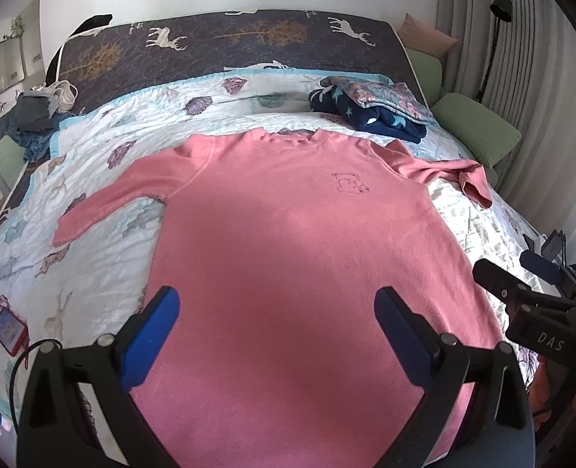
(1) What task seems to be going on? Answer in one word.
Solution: folding
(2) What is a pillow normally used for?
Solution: resting the head
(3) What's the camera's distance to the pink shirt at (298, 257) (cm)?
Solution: 26.4 cm.
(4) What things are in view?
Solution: A bed with a patterned sheet, a pink garment, folded cloths, pillows, grey curtains and black robot grippers with blue pads.
